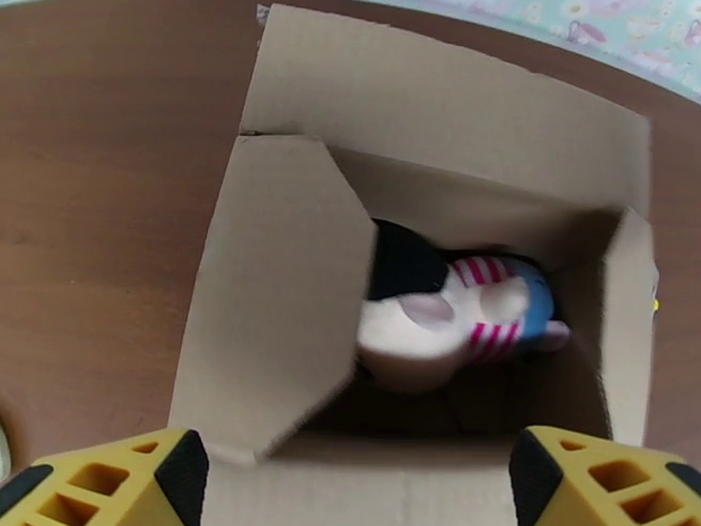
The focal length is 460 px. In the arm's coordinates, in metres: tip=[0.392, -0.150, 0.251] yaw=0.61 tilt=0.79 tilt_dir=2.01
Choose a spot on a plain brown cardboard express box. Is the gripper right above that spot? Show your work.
Plain brown cardboard express box: at (278, 297)
Going straight down, the gripper lands at: (308, 386)
Offset right in the picture ≈ -0.022 m
Offset up in the picture ≈ 0.042 m
Picture right, in the arm's axes = (cos(yaw), sin(yaw)) = (cos(0.61), sin(0.61)) = (0.820, 0.573)
Picture up, in the arm's axes = (-sin(yaw), cos(yaw)) = (-0.573, 0.820)
Move = offset right · picture right + offset up · picture up = -0.022 · (0.820, 0.573) + 0.042 · (-0.573, 0.820) = (-0.042, 0.022) m
New position = tip + move = (0.392, -0.150) + (-0.042, 0.022) = (0.350, -0.128) m
Distance to move = √((-0.042)² + 0.022²) = 0.047 m
Lined up (within 0.02 m)? 0.047 ≥ 0.02, so no
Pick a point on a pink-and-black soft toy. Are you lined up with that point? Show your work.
Pink-and-black soft toy: at (439, 324)
Going straight down, the gripper lands at: (308, 386)
Offset right in the picture ≈ 0.058 m
Offset up in the picture ≈ 0.038 m
Picture right, in the arm's axes = (cos(yaw), sin(yaw)) = (cos(0.61), sin(0.61)) = (0.820, 0.573)
Picture up, in the arm's axes = (-sin(yaw), cos(yaw)) = (-0.573, 0.820)
Move = offset right · picture right + offset up · picture up = 0.058 · (0.820, 0.573) + 0.038 · (-0.573, 0.820) = (0.026, 0.064) m
New position = tip + move = (0.392, -0.150) + (0.026, 0.064) = (0.418, -0.086) m
Distance to move = √(0.026² + 0.064²) = 0.069 m
Lined up (within 0.02 m)? 0.069 ≥ 0.02, so no
